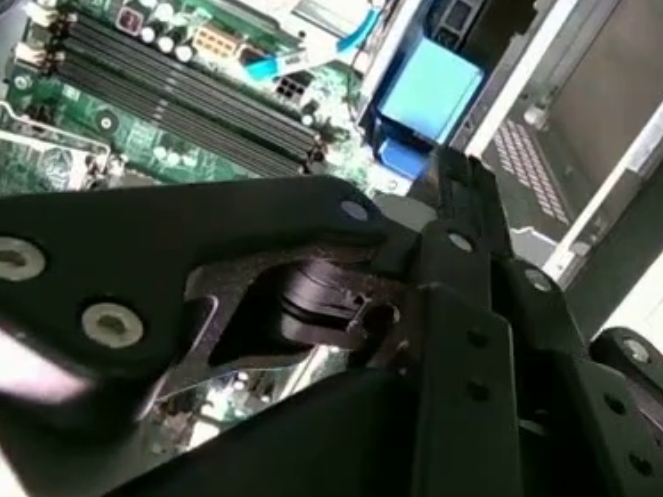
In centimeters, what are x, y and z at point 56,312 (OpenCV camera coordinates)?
(-2.7, 0.6, 7.2)

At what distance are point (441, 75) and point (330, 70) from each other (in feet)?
0.50

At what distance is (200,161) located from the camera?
382 mm

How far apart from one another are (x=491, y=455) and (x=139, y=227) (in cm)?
4.9

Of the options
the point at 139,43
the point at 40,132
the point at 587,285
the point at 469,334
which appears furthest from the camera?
the point at 40,132

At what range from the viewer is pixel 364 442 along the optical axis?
8.0 centimetres

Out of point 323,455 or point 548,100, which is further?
point 548,100

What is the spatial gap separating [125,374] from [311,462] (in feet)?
0.07

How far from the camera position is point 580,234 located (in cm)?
21.6

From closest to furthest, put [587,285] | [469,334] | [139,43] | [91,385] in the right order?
[91,385]
[469,334]
[587,285]
[139,43]

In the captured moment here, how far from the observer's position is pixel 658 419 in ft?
0.36

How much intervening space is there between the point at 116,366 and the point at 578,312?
184 mm

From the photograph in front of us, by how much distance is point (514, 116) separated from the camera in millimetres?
359

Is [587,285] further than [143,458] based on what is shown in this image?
Yes

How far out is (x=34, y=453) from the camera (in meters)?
0.07

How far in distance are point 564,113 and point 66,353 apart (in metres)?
0.32

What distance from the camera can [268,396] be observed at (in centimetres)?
45.2

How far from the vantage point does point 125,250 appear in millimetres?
84

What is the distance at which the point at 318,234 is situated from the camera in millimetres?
105

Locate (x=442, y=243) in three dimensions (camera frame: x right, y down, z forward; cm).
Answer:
(1.9, -0.1, 11.9)

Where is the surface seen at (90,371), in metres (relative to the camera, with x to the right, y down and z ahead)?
(-0.022, 0.012, 0.069)

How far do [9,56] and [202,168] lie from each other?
0.11 m

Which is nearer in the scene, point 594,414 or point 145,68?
point 594,414
